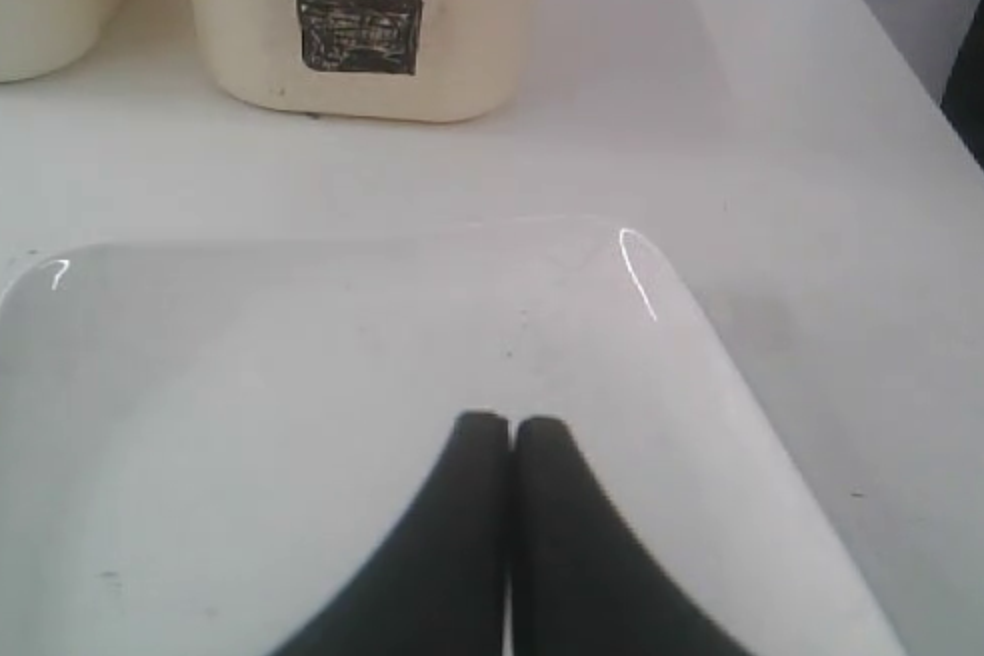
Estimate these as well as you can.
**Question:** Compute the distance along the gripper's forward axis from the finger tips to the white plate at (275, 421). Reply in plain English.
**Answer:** The along-axis distance from the fingertips to the white plate at (275, 421) works out to 19.2cm.

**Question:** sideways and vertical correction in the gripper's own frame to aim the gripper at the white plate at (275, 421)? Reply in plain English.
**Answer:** The alignment correction needed for the white plate at (275, 421) in the gripper's own frame is 7.8cm left and 10.9cm down.

